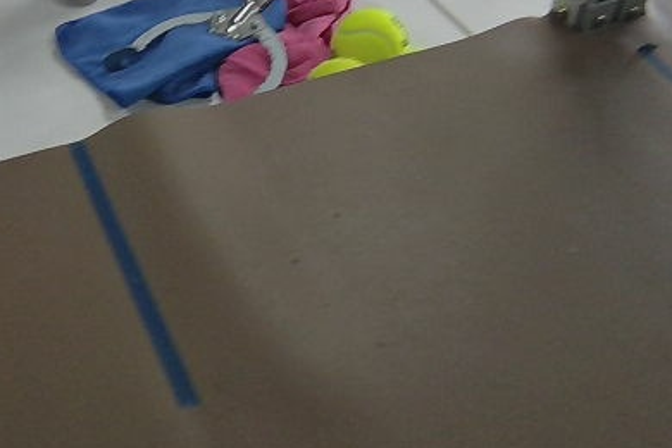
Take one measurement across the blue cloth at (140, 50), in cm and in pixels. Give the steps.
Real span: about 16.0 cm
Endpoints: (62, 56), (243, 43)
Apparent span = sqrt((243 - 62)^2 + (56 - 43)^2) = 181 px
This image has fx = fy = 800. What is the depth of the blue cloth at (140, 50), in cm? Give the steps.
Distance from the camera = focal length * real span / apparent span = 800 * 16.0 / 181 = 70.7 cm
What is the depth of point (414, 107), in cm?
57.7
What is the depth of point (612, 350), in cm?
41.6
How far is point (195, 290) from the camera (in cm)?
44.1
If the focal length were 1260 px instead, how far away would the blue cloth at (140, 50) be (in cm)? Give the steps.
Distance from the camera = focal length * real span / apparent span = 1260 * 16.0 / 181 = 111.4 cm
